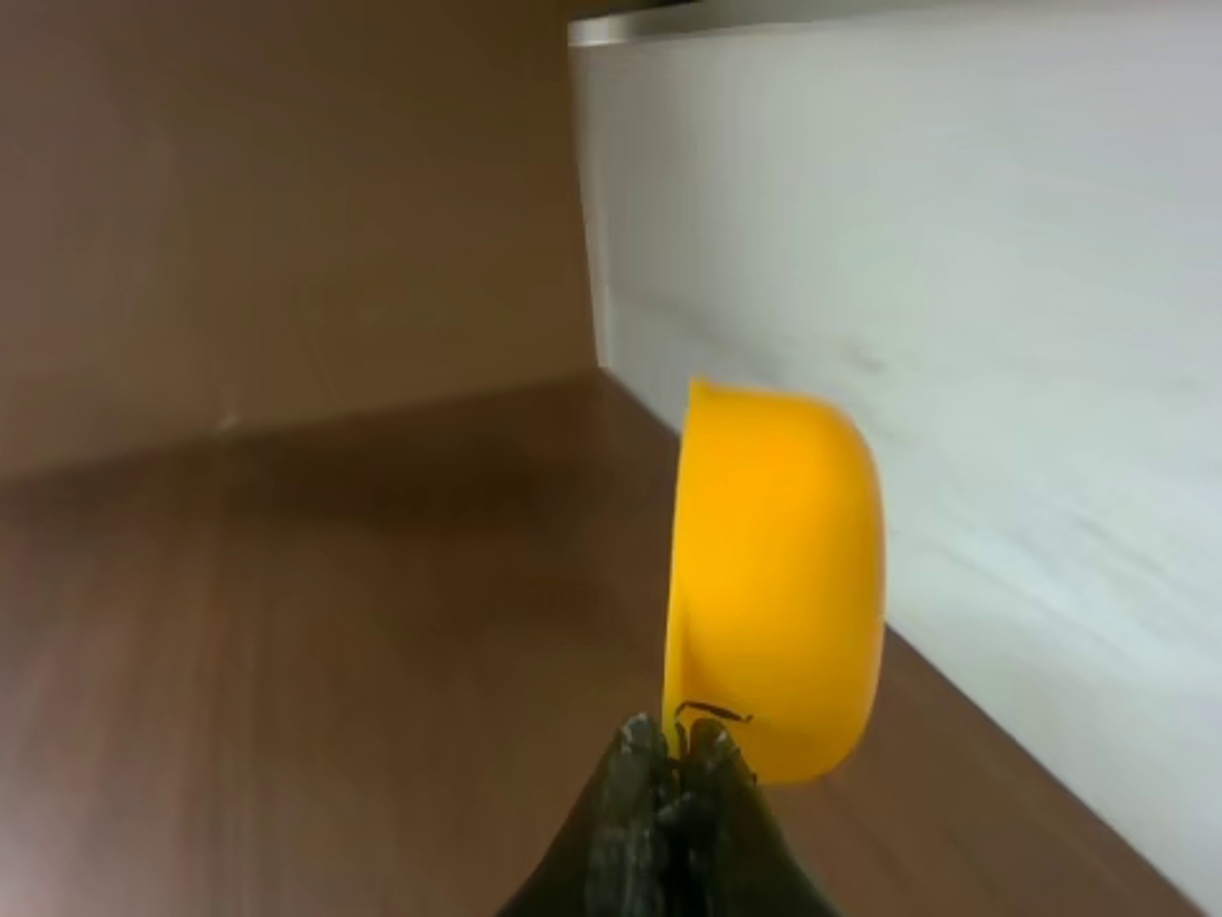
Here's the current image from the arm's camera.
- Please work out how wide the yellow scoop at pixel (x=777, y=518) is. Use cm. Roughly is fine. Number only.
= 3
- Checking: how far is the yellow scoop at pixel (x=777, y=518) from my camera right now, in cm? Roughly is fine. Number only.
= 10
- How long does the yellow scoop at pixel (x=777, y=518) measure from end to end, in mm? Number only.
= 49
